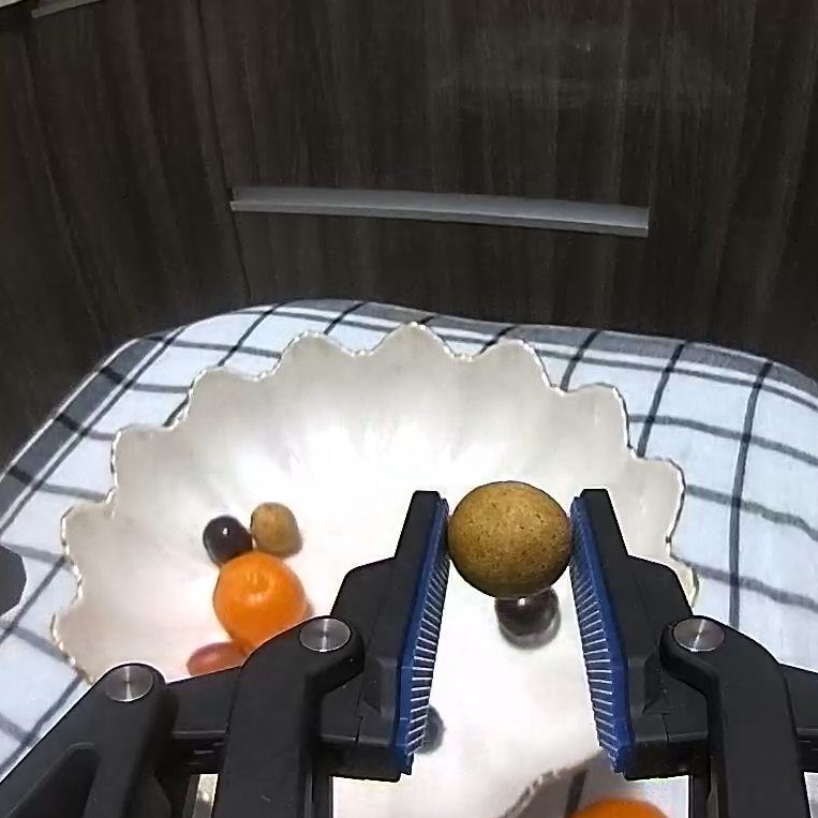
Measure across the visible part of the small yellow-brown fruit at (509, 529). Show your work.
True span ≈ 2.0 cm
Edge pixels: (509, 481), (509, 597)
Span in pixels = 597 - 481 = 116 px
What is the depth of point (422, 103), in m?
0.765
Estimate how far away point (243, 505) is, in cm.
33.7
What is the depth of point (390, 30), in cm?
71.8
